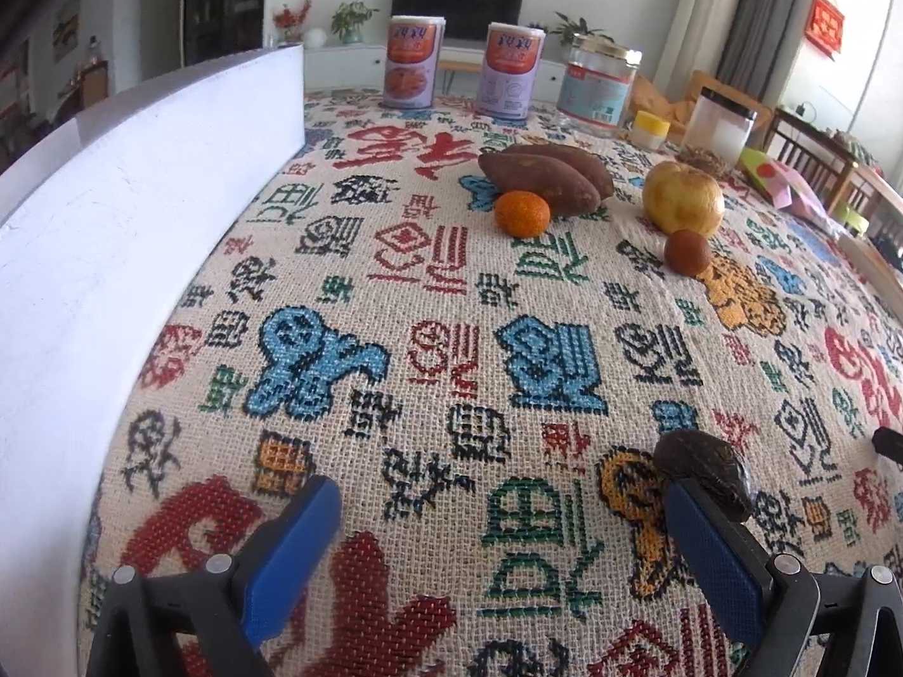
distance camera to the small brown round fruit seen at (688, 253) = 21.7 cm.
the tangerine seen at (519, 213) width (real) = 3.1 cm.
deeper of the woven cloth and the tangerine seen at (519, 213) = The tangerine.
the small brown round fruit seen at (688, 253) → the woven cloth seen at (501, 608) length = 21.8 cm.
